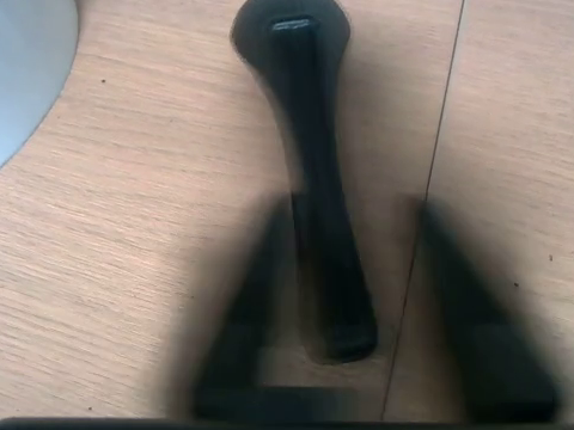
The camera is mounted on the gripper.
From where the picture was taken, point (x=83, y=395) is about 0.129 m away.
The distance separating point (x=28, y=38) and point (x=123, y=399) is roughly 0.129 m.
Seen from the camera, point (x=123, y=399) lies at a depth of 0.128 m.
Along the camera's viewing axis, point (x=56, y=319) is 0.137 m out.
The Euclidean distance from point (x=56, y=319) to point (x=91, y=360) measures 0.019 m.
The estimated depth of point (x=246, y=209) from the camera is 0.138 m.
